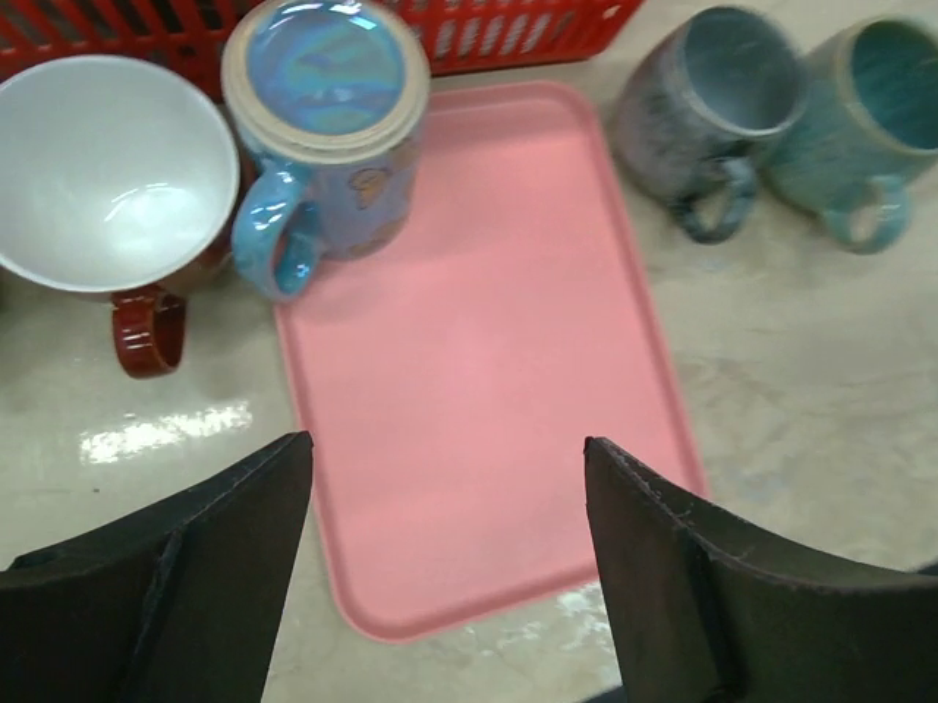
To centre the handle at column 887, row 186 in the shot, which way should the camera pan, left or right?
Right.
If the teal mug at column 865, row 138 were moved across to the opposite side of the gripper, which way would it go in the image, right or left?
Left.
